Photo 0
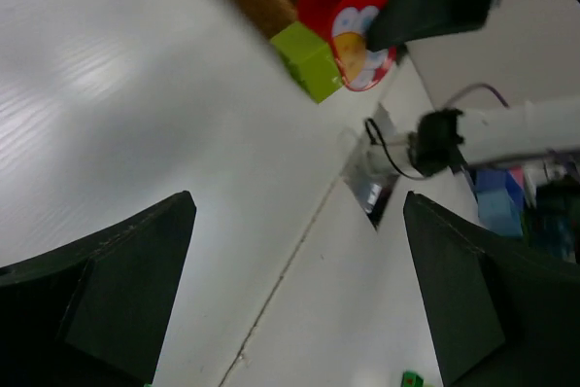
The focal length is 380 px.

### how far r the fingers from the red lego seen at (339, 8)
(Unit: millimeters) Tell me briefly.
92 millimetres.

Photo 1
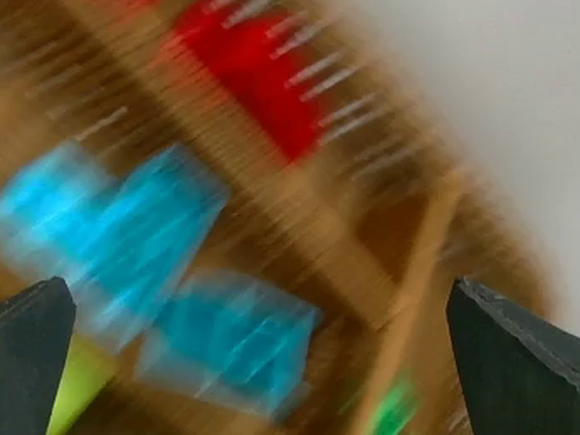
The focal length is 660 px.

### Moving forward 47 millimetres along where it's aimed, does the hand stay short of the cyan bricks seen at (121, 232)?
yes

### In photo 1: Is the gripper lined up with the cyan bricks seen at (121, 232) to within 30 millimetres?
no

